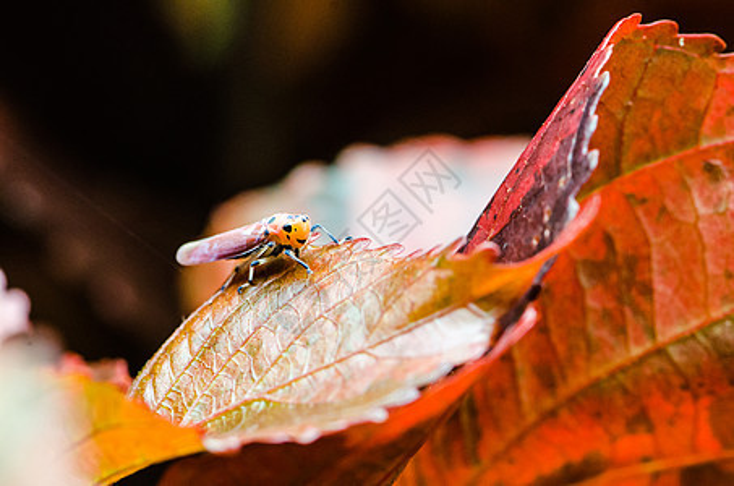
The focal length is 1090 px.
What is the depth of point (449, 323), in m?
0.097
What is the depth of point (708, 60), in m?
0.109
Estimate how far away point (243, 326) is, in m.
0.112
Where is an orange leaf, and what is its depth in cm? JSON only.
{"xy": [328, 341], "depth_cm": 10.3}
